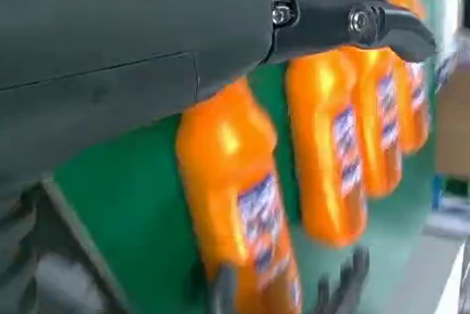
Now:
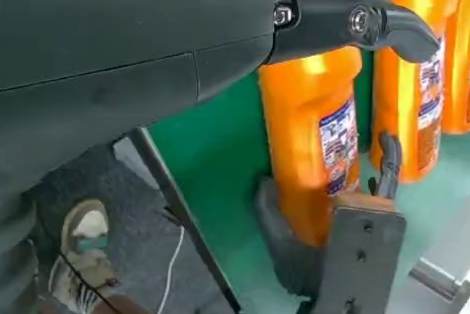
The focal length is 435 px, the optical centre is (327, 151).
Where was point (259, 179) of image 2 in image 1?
[195, 263]
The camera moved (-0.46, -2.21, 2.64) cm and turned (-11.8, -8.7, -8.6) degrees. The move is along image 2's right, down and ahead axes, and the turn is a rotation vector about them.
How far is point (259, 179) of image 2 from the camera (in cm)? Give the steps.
Same point in image 1: (195, 263)
Lens distortion: small
With the camera's turn undone = (195, 263) rotated by (11.8, 8.7, 8.6) degrees = (259, 154)
Parallax in y = 154 - 179 = -25 px
Pixels from centre = 154 - 151 = 3 px
Depth = (focal length × move down - pixels from centre × move ahead) / parallax = (435 × (-2.21) - 3 × 2.64) / (-25) = (-961.35 - 7.92) / (-25) = -969.27 / (-25) = 38.8 cm
